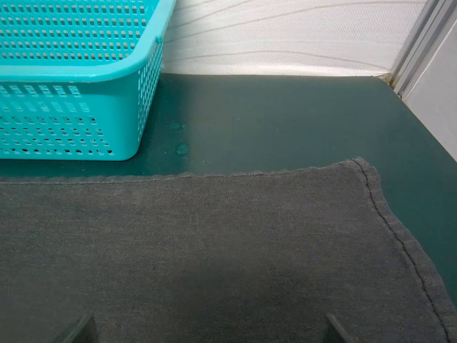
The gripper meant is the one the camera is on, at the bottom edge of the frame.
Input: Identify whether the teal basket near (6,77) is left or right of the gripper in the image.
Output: left
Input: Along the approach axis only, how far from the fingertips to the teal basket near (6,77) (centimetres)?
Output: 11.0 centimetres
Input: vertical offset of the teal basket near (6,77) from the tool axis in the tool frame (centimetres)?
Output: up by 8.6 centimetres
